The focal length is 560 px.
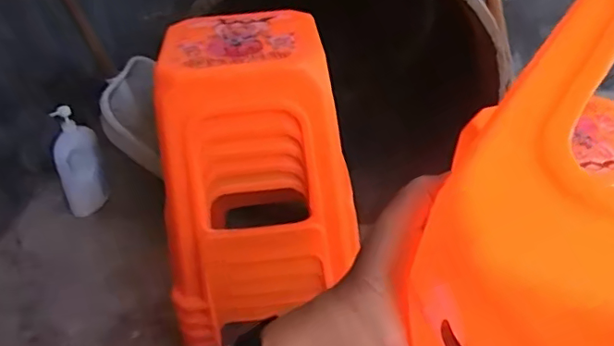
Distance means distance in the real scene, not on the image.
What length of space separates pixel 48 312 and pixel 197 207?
59.5 cm

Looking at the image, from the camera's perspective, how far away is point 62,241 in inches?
53.75

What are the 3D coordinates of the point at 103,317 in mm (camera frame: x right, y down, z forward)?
(-451, 320, 1245)

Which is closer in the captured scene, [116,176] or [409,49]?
[116,176]

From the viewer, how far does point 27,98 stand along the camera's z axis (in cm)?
134.8

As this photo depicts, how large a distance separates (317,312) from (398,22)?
140.0 centimetres

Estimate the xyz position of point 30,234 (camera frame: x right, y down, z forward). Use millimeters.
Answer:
(-668, 148, 1356)

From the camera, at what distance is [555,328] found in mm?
256

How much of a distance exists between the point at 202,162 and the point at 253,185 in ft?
0.319

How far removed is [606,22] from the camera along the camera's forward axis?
1.296 feet

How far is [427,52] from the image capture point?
1701 mm

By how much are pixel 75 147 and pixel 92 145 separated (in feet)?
0.125

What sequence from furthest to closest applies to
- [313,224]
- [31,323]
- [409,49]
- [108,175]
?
[409,49] → [108,175] → [31,323] → [313,224]

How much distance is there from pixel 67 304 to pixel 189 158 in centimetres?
62.7

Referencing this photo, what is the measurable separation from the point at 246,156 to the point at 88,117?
0.855 m

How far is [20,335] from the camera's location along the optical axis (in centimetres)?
126.9

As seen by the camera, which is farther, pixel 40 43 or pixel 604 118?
pixel 40 43

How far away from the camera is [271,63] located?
0.858 m

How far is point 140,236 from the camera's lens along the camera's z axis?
1.518 meters

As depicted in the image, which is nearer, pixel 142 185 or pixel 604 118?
pixel 604 118

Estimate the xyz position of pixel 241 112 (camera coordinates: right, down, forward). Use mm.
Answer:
(-101, -93, 868)

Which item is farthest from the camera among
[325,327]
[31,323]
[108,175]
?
[108,175]

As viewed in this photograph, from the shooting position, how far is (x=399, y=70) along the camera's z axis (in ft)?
5.887
